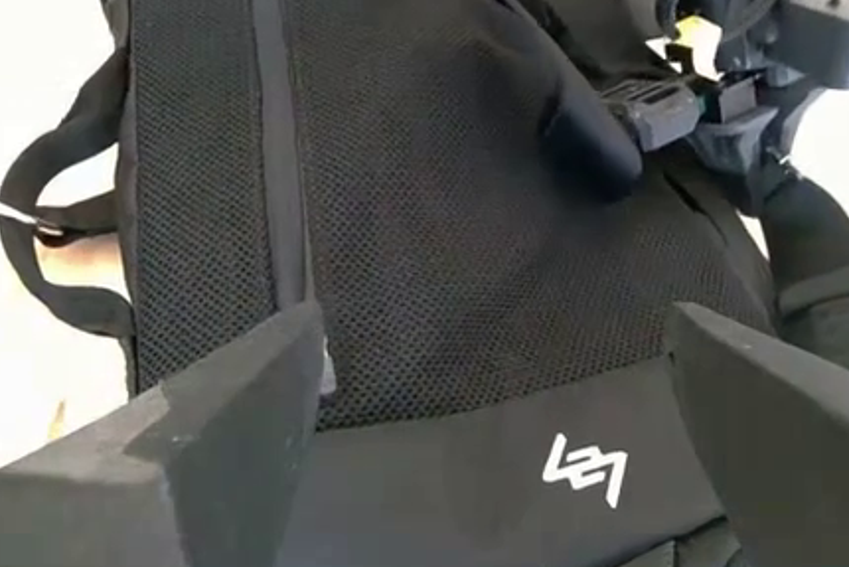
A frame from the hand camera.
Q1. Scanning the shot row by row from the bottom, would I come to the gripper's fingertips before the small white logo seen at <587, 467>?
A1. no

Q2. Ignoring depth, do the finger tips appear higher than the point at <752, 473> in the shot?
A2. yes

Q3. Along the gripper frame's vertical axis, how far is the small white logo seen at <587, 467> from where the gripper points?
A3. down 0.081 metres

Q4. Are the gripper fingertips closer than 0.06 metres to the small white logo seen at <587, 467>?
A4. no

